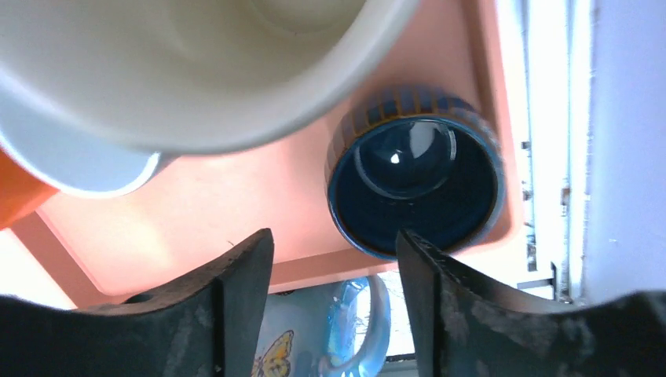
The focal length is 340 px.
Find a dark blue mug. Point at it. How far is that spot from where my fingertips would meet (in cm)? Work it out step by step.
Where the fingertips would meet: at (334, 234), depth: about 14.9 cm
Dark blue mug: at (415, 170), depth: about 20.9 cm
Ahead = object depth - fingertip depth = 20.9 - 14.9 = 6.0 cm
Right of the fingertips: about 4.9 cm
Down from the fingertips: about -3.2 cm
Straight-line distance = sqrt(ahead^2 + right^2 + down^2) = sqrt(6.0^2 + 4.9^2 + (-3.2)^2) = 8.4 cm
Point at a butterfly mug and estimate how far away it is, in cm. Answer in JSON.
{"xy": [311, 321], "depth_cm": 22.7}
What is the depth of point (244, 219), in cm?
24.1
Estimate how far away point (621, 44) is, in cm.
21.0
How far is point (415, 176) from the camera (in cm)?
21.0
